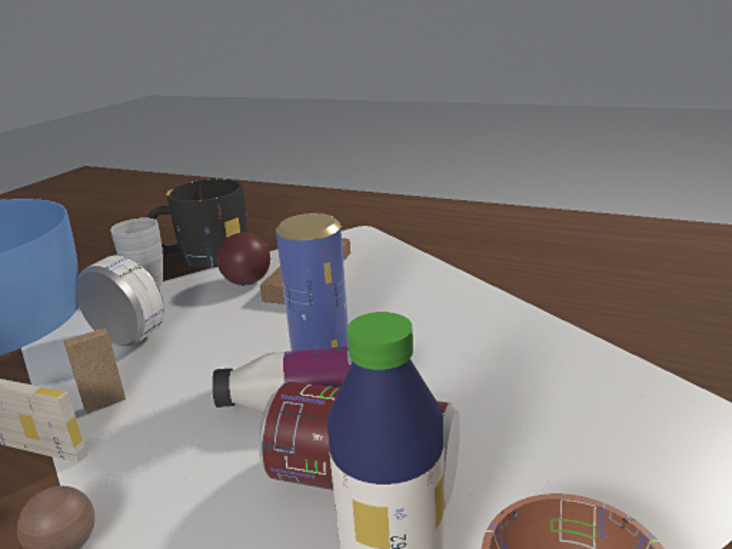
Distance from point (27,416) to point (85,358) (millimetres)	61
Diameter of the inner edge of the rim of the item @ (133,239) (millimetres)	49
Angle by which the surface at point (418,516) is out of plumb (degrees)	0
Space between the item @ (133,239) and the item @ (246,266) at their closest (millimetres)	66
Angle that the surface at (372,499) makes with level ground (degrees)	90
